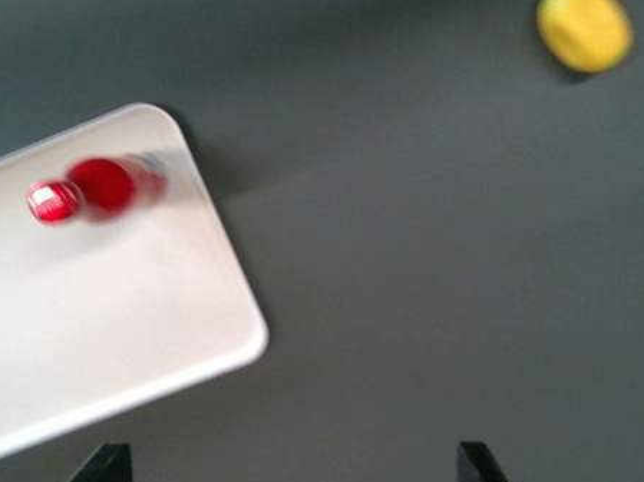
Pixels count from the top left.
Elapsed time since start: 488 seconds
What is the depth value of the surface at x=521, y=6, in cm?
~49.8 centimeters.
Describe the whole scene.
A white tray with rounded corners sits on a dark grey surface at the left, holding a small bottle with a red cap. A yellow rounded object rests on the surface at the top right. Two dark gripper fingertips show at the bottom edge, and the picture is a little blurry.
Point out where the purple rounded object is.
It's yellow, not purple; top right corner.
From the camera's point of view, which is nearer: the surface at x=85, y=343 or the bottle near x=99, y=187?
The bottle near x=99, y=187.
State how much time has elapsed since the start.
488 seconds
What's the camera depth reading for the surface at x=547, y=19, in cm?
~48.2 centimeters.
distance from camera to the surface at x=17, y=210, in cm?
~51.7 centimeters.
